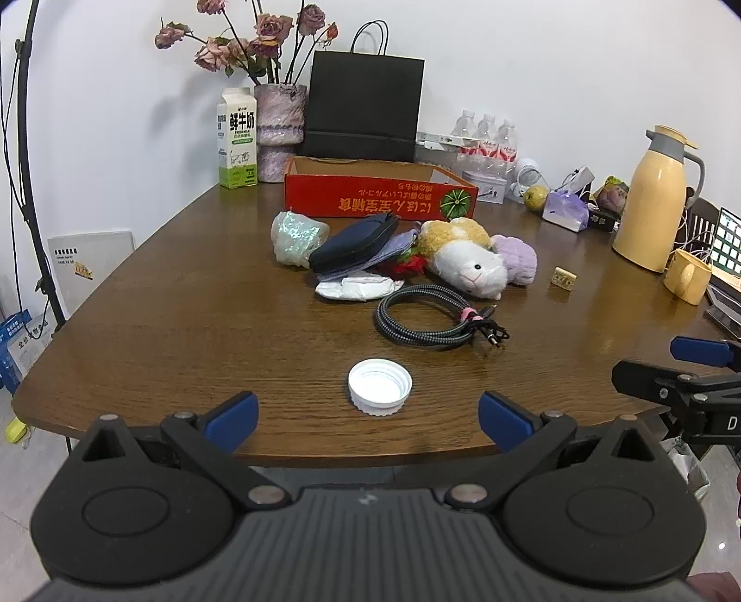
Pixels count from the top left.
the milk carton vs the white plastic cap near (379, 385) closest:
white plastic cap
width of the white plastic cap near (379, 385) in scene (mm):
41
